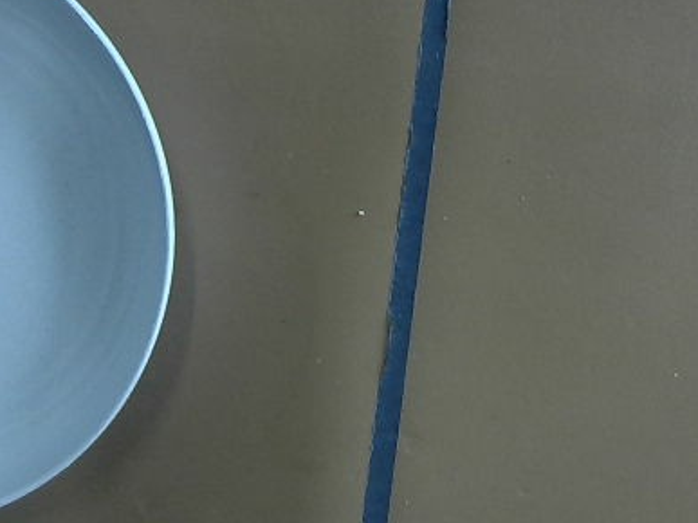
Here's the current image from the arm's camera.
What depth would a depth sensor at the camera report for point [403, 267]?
Its depth is about 32.5 centimetres.
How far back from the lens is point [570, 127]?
Roughly 30.8 centimetres.
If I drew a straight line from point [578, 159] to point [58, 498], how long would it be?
Around 24.8 centimetres.
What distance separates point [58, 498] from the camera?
Its depth is about 35.8 centimetres.
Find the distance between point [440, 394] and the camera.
Depth: 33.1 centimetres.
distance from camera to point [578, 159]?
I'd say 31.0 centimetres.
